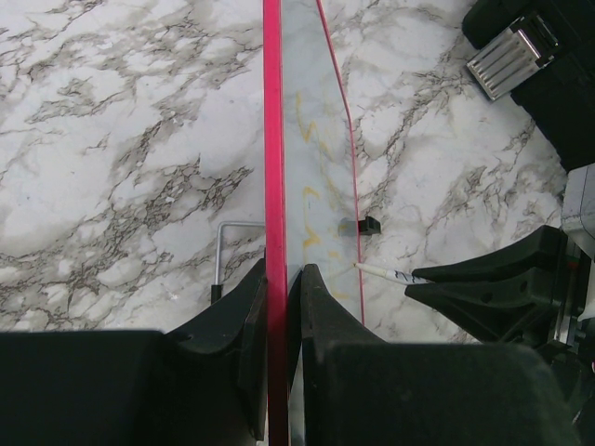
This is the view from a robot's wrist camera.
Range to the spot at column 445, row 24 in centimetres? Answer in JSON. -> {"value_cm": 50.9}
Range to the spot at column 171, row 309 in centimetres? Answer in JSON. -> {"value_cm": 34.8}
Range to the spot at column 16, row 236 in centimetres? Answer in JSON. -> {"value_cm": 32.7}
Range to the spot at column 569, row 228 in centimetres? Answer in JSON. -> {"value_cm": 17.9}
